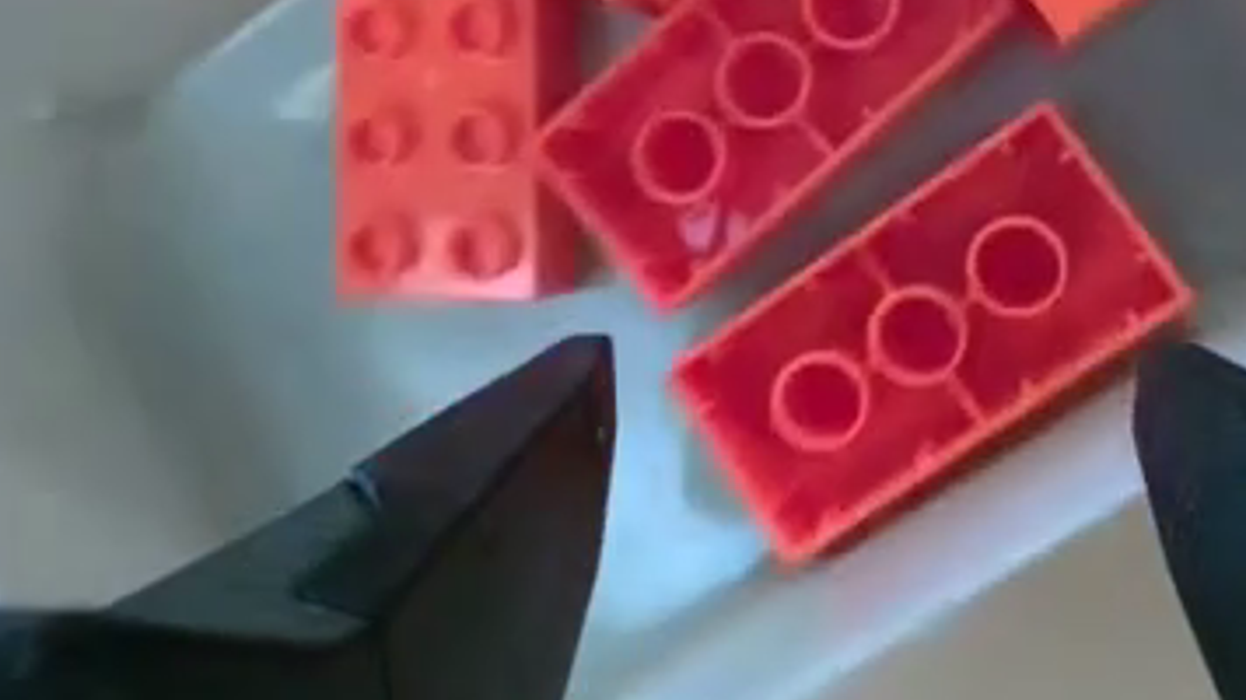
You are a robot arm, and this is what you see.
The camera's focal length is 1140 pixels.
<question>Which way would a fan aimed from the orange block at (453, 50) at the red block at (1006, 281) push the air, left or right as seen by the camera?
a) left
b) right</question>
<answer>b</answer>
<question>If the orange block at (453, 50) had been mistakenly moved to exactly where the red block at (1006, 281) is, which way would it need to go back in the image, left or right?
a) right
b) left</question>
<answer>b</answer>
